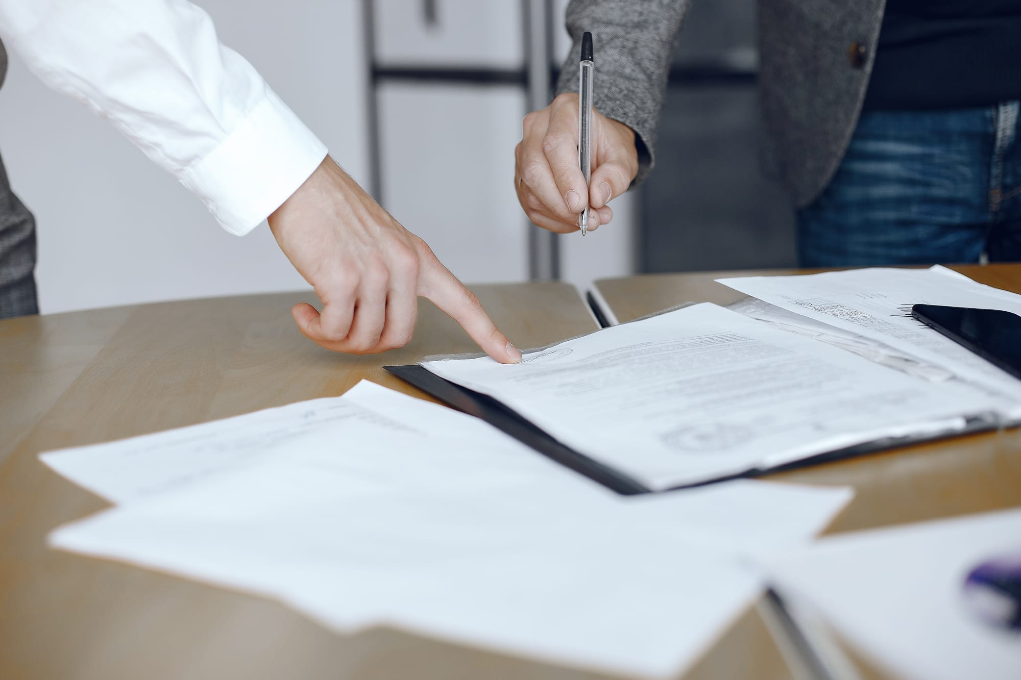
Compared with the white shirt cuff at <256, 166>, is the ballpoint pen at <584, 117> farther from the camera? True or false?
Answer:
True
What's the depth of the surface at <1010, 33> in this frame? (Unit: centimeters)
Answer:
About 100.6 centimeters
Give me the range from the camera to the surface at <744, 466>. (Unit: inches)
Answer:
About 19.2 inches
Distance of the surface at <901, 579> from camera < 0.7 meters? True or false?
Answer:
True
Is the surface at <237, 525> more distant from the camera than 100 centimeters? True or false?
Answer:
False
